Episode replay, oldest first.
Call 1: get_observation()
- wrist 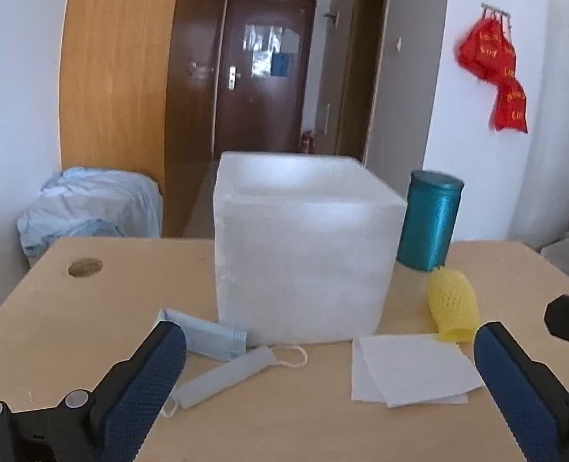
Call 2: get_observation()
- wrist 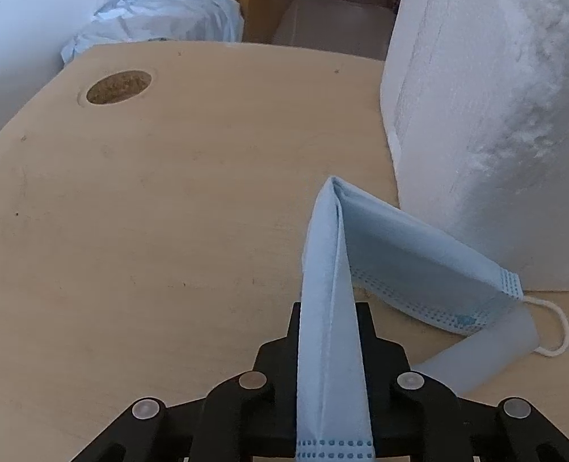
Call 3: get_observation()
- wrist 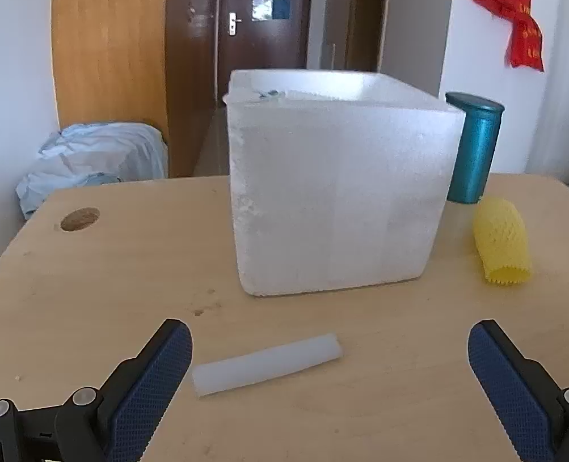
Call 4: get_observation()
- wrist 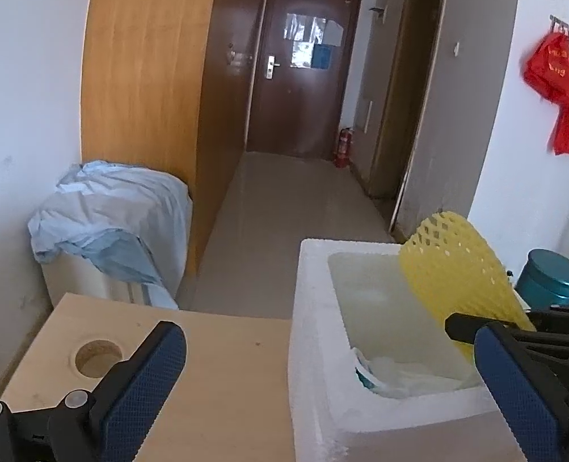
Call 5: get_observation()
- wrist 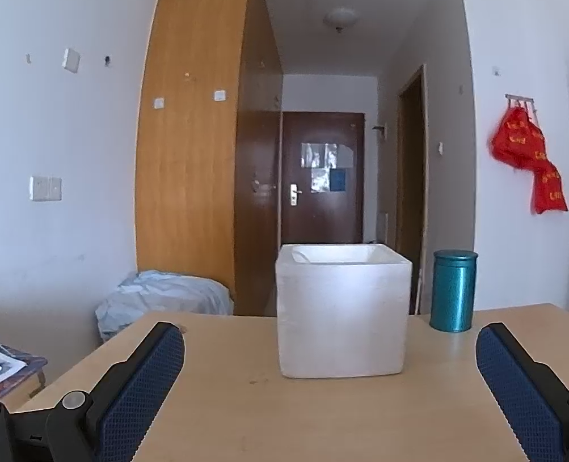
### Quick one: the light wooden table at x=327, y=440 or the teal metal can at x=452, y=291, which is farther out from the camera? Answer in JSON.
{"estimate": "teal metal can"}

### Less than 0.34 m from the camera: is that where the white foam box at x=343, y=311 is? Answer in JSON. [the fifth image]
{"estimate": false}

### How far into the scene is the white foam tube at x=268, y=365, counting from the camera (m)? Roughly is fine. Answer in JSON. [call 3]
{"estimate_m": 0.2}

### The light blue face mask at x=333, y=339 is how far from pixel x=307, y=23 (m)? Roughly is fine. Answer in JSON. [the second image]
{"estimate_m": 2.9}

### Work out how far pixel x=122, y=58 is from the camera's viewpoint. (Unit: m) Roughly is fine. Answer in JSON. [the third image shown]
{"estimate_m": 1.3}

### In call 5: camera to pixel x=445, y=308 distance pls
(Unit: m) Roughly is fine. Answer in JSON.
{"estimate_m": 0.6}

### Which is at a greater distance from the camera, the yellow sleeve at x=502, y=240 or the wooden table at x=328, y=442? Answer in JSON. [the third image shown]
{"estimate": "yellow sleeve"}

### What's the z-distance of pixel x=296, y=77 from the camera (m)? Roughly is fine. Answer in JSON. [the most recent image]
{"estimate_m": 4.2}

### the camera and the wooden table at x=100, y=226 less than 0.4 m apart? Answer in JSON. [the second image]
{"estimate": true}

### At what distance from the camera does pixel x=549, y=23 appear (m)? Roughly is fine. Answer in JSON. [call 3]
{"estimate_m": 1.2}

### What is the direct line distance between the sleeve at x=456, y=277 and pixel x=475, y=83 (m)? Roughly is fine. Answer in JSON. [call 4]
{"estimate_m": 1.6}

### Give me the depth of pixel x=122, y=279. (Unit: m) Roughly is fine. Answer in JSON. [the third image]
{"estimate_m": 0.3}

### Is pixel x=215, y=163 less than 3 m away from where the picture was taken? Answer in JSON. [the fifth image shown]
{"estimate": true}

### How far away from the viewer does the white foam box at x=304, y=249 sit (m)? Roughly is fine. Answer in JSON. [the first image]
{"estimate_m": 0.3}

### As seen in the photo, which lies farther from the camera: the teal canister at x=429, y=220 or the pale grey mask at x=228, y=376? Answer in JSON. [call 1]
{"estimate": "teal canister"}

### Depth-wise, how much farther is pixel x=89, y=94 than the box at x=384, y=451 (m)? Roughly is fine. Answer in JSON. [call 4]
{"estimate_m": 1.2}

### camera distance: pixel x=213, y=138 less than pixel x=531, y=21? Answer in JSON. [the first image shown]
{"estimate": false}

